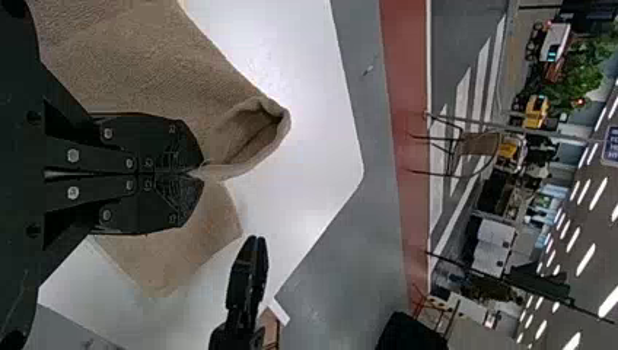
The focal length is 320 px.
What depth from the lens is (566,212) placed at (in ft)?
27.763

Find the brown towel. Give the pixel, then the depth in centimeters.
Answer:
(146, 66), 32.5 centimeters

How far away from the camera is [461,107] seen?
460.9 centimetres

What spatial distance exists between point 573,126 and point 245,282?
10901 millimetres

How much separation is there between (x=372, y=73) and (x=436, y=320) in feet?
17.320

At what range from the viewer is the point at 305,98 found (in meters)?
0.586

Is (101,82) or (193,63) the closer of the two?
(101,82)

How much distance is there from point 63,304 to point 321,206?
48.8 centimetres

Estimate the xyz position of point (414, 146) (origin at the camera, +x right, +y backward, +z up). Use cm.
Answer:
(119.4, -357.1, 30.7)

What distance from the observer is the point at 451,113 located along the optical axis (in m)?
4.311

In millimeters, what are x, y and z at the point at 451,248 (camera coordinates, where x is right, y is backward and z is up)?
(3135, -6941, -1657)

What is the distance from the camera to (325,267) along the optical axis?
269.0 cm

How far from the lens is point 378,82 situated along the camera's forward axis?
2.557 meters

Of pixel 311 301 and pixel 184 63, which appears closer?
pixel 184 63

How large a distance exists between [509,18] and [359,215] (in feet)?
16.747

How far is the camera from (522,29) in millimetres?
6707

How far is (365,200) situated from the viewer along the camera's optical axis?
295.1 centimetres

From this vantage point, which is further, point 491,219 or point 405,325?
point 491,219
